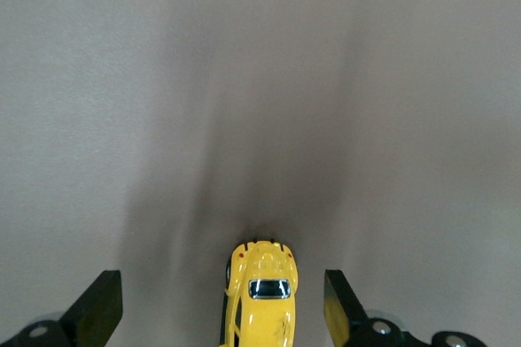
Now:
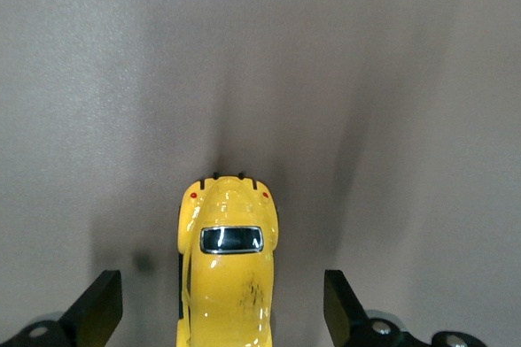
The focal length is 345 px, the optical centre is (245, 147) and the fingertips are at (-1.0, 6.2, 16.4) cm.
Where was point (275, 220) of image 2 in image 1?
[295, 273]
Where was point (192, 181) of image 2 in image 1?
[238, 243]
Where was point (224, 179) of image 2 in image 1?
[261, 243]
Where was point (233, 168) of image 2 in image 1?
[267, 234]
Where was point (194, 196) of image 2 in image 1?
[241, 255]
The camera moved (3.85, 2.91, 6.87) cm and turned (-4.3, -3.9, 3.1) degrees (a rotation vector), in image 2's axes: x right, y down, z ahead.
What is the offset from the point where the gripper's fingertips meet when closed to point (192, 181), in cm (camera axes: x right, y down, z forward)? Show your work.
In image 1: (238, 243)
Lens distortion: small
With the camera's turn undone = (238, 243) rotated by (4.3, 3.9, -3.1) degrees = (266, 215)
Disparity in x = 266 - 192 = 74 px
Pixels from centre = 266 - 245 = 21 px
Depth = (focal length × move right - pixels from centre × move ahead) / disparity = (345 × 3.85 - 21 × 6.87) / 74 = (1328.25 - 144.27) / 74 = 1183.98 / 74 = 16.0 cm
Right of the camera = (x - centre x) × depth / focal length = (192 - 245) × 16.0 / 345 = -2.5 cm
Down from the camera = (y - centre y) × depth / focal length = (181 - 147) × 16.0 / 345 = 1.6 cm
From the fingertips = (right, down, depth) - fingertips = (-2.5, 1.6, 16.0) - (-1.0, 6.2, 16.4) = (-1.5, -4.6, -0.4) cm
Between the fingers? no
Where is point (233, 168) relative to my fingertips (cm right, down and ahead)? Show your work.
In image 1: (267, 234)
Lens distortion: small
With the camera's turn undone = (267, 234) rotated by (4.3, 3.9, -3.1) degrees = (294, 206)
Disparity in x = 294 - 233 = 61 px
Pixels from centre = 294 - 245 = 49 px
Depth = (focal length × move right - pixels from centre × move ahead) / disparity = (345 × 3.85 - 49 × 6.87) / 61 = (1328.25 - 336.63) / 61 = 991.62 / 61 = 16.3 cm
Right of the camera = (x - centre x) × depth / focal length = (233 - 245) × 16.3 / 345 = -0.6 cm
Down from the camera = (y - centre y) × depth / focal length = (168 - 147) × 16.3 / 345 = 1.0 cm
From the fingertips = (right, down, depth) - fingertips = (-0.6, 1.0, 16.3) - (-1.0, 6.2, 16.4) = (0.4, -5.2, -0.1) cm
Between the fingers? no
